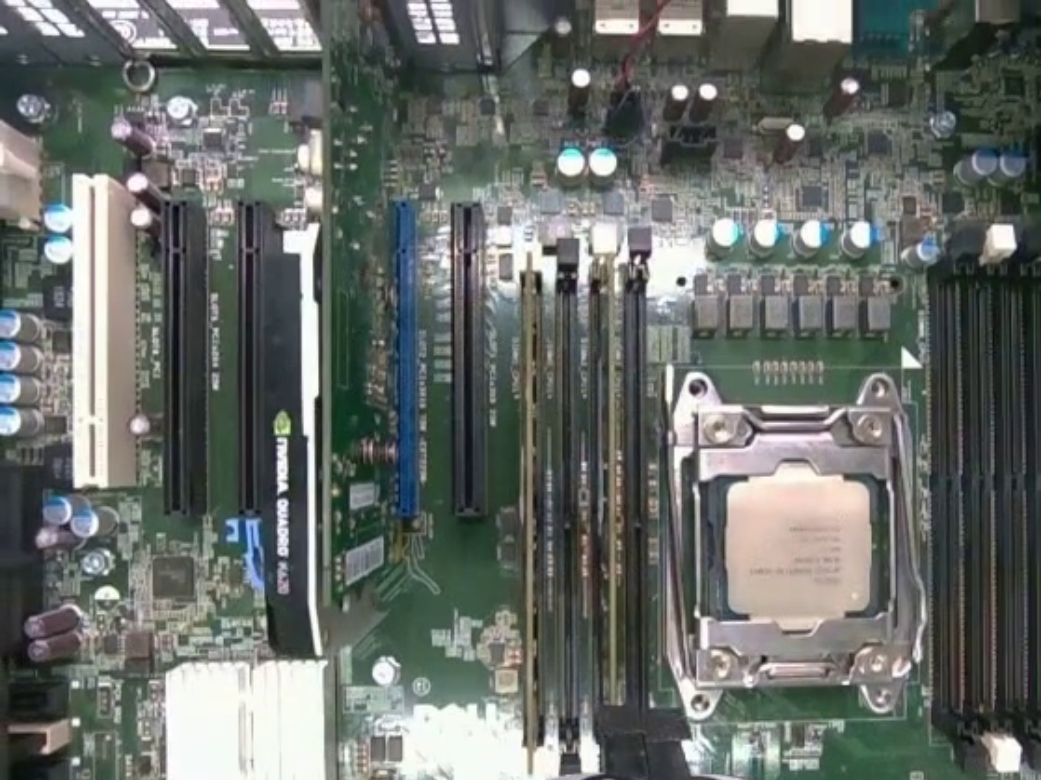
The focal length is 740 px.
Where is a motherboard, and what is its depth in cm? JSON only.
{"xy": [457, 414], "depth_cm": 21.5}
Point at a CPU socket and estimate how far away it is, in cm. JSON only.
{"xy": [792, 578], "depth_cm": 21.5}
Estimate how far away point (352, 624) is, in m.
0.173
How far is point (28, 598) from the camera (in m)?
0.204
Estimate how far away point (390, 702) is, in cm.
21.7
